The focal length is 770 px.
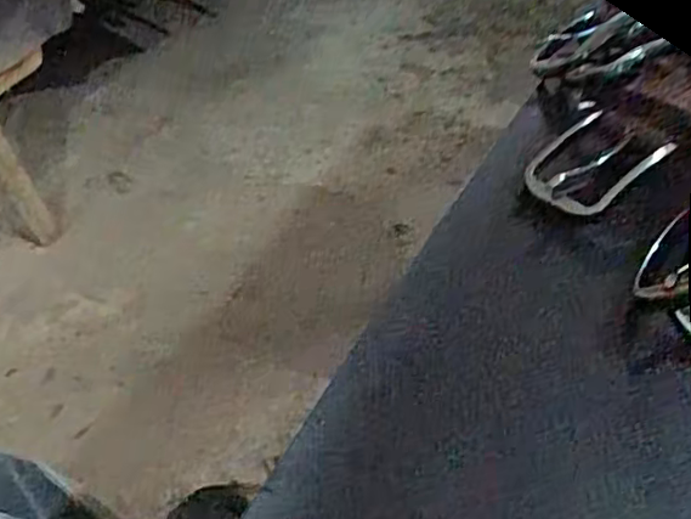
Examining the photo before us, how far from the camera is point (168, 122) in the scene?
210.5cm

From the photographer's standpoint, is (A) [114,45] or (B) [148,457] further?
(A) [114,45]

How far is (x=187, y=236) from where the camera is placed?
1.619m

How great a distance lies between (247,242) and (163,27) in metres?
1.378

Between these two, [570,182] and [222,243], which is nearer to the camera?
[570,182]

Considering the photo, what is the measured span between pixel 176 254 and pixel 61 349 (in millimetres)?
297

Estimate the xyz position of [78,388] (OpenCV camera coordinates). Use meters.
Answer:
(-0.469, 0.226, 1.341)

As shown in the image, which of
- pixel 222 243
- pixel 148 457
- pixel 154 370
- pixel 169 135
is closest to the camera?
pixel 148 457

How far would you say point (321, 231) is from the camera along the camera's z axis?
1.514 metres

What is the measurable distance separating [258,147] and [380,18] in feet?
2.918

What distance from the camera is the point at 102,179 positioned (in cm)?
189.4

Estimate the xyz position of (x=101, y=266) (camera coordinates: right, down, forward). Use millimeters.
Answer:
(-516, 15, 1616)

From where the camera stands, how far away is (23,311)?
1.497m

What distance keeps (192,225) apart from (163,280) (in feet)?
0.498

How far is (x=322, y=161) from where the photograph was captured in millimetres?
1860

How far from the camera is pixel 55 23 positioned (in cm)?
151.2

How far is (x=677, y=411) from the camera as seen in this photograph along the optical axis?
0.260 meters

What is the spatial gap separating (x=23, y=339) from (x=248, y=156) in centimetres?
72.5

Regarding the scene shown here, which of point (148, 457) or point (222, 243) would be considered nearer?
point (148, 457)

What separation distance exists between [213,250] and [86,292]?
0.872 ft

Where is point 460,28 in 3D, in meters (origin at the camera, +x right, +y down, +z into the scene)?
(0.360, -0.719, 2.390)

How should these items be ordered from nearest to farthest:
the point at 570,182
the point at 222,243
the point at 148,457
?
the point at 570,182, the point at 148,457, the point at 222,243

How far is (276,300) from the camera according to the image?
1.386 metres
